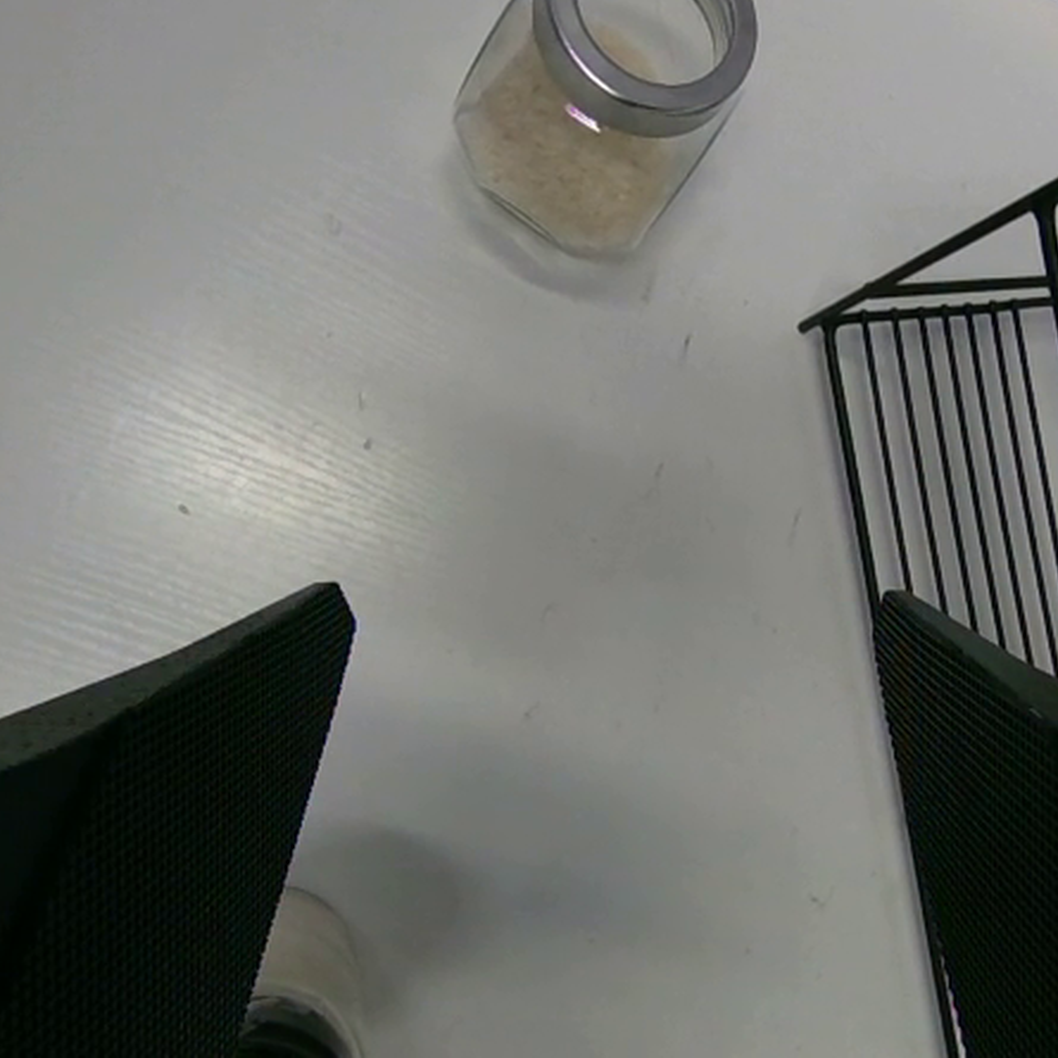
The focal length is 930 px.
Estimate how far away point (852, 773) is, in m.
0.383
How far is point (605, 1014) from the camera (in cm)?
34.1
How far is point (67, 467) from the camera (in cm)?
30.1
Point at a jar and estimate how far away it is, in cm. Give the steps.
Location: (607, 77)
Edges: (508, 3), (709, 143)
Size in the image = sqrt((709 - 508)^2 + (143 - 3)^2) = 245 px
Real size: about 7.5 cm
Distance = focal length * real size / size in the image = 930 * 7.5 / 245 = 28.5 cm
